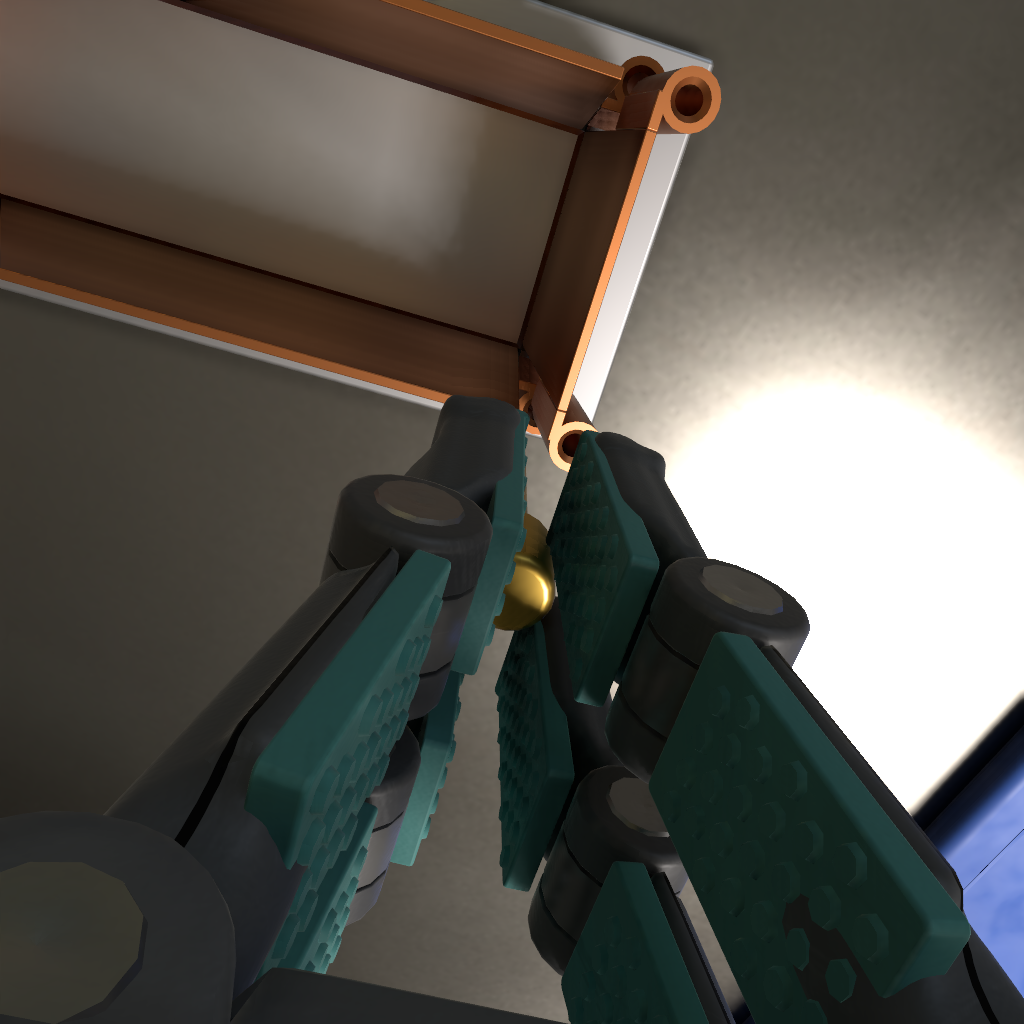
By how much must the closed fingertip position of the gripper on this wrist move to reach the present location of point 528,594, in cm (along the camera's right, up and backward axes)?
(0.3, 0.2, -0.3)

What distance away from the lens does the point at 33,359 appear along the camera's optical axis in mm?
327

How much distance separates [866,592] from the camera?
1.205 feet

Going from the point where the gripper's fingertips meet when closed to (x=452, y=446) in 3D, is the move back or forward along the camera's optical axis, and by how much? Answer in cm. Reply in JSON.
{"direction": "back", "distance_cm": 1.9}

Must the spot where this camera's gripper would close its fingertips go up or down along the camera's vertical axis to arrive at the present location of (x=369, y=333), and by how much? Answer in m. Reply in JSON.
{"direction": "up", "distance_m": 0.070}

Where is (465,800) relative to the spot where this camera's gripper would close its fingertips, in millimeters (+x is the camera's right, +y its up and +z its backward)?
(-22, -122, -278)

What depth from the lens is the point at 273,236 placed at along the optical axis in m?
0.291

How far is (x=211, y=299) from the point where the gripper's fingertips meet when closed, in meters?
0.171

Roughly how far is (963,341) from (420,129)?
8.47 inches

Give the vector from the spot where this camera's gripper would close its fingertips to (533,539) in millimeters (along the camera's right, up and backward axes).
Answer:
(4, 10, -8)

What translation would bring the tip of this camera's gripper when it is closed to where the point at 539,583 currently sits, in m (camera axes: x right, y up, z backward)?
(0.004, 0.003, -0.003)

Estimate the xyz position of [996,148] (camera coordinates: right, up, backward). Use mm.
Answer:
(170, 128, -303)

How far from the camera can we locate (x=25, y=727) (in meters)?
0.389

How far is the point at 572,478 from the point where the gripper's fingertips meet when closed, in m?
0.022

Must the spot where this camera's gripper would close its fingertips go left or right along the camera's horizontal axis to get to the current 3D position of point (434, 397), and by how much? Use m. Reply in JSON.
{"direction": "left", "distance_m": 0.021}

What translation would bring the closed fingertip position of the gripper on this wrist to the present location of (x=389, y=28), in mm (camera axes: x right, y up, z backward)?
(-32, 141, -97)

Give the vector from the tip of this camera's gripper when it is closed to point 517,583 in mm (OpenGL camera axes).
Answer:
(1, 3, -3)

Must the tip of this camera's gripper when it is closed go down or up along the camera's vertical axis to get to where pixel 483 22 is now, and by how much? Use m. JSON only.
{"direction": "up", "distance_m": 0.129}
